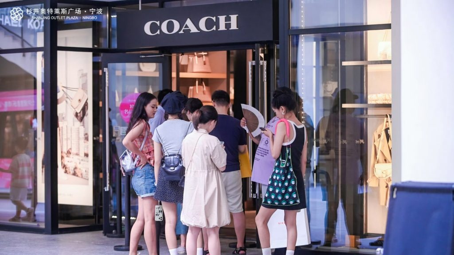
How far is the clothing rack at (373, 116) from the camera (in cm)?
1157.6
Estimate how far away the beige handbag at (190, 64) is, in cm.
1942.9
